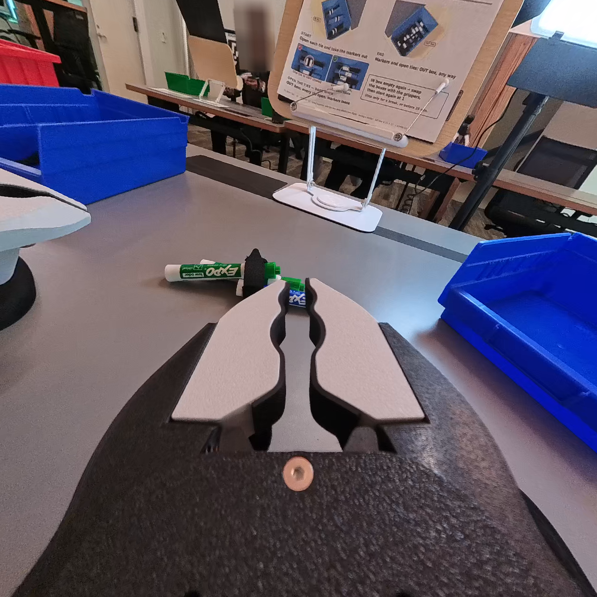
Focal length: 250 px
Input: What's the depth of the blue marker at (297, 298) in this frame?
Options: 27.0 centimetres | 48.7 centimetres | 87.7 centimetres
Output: 27.0 centimetres
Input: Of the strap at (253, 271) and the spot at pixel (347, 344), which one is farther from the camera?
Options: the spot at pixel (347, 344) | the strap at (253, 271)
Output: the strap at (253, 271)
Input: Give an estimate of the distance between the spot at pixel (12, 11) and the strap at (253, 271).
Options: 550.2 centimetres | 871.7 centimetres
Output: 550.2 centimetres
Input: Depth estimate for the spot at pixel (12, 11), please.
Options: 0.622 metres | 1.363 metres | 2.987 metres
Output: 2.987 metres
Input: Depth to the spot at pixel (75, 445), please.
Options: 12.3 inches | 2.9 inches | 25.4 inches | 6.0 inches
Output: 6.0 inches
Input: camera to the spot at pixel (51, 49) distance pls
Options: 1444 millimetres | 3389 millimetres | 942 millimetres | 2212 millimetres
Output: 2212 millimetres
